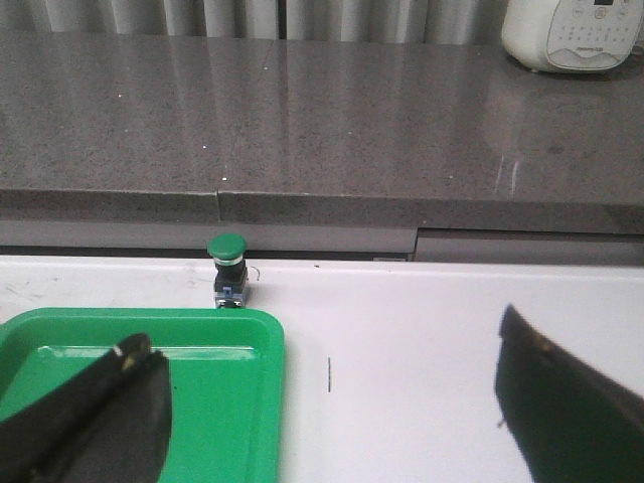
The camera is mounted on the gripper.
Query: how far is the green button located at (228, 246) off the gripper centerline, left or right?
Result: left by 3.7 in
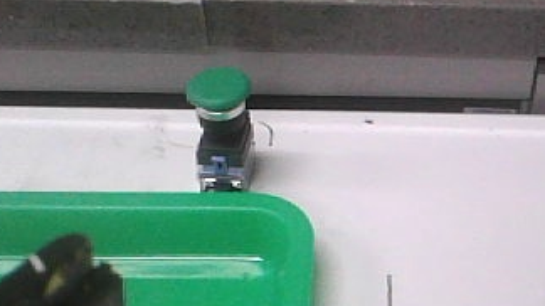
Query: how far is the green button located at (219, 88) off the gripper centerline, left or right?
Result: left by 3.8 in
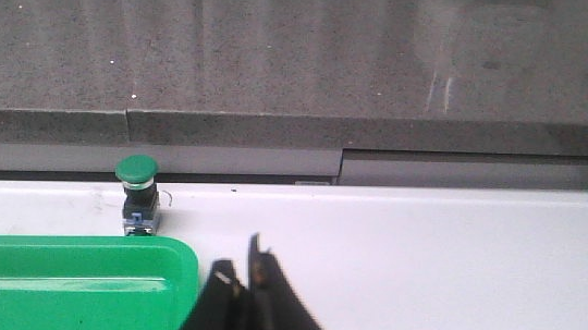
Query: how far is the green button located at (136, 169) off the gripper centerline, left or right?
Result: left by 3.8 in
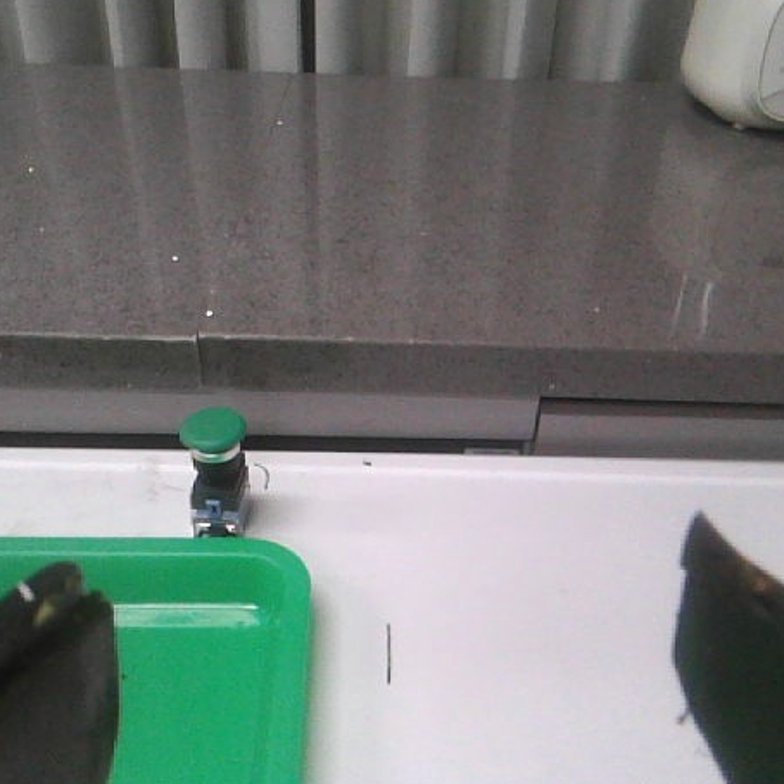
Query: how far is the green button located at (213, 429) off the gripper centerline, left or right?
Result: left by 3.8 in
